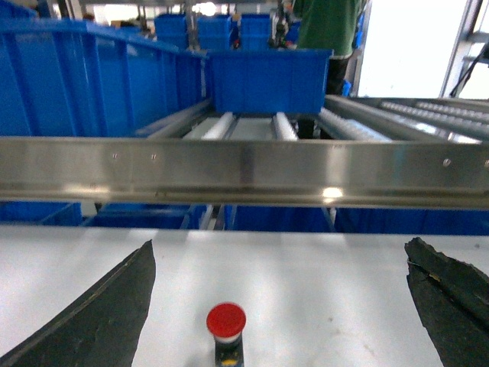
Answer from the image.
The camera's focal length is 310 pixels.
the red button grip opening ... 37 millimetres.
